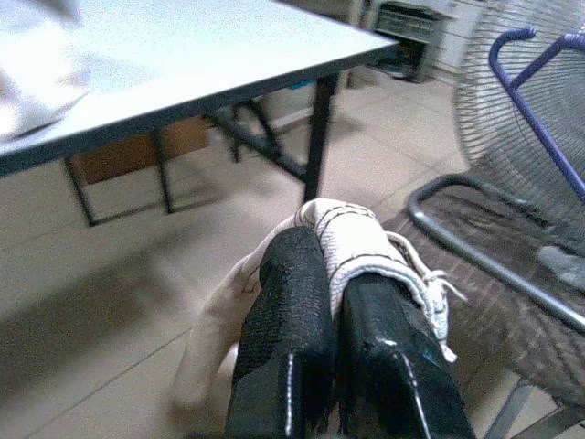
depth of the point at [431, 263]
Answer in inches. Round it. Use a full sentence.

The distance from the camera to the point at [431, 263] is 24 in.

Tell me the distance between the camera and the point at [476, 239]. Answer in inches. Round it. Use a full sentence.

The point at [476, 239] lies at roughly 26 in from the camera.

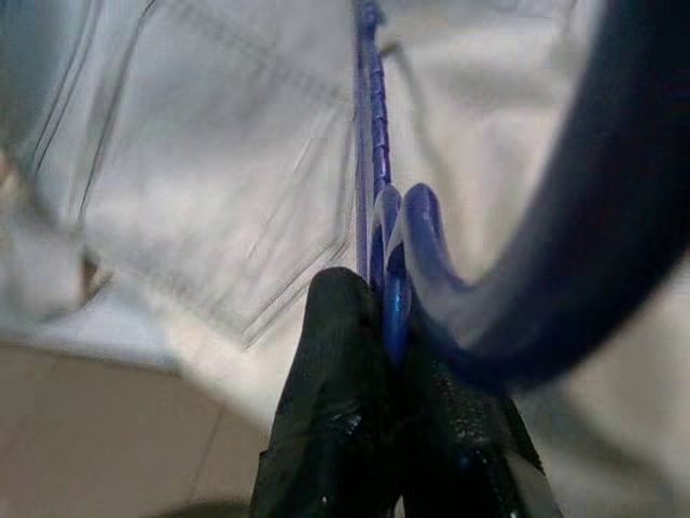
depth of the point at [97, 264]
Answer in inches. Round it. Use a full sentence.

The distance from the camera to the point at [97, 264] is 10 in.

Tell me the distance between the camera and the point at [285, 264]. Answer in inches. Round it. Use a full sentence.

The point at [285, 264] lies at roughly 9 in from the camera.

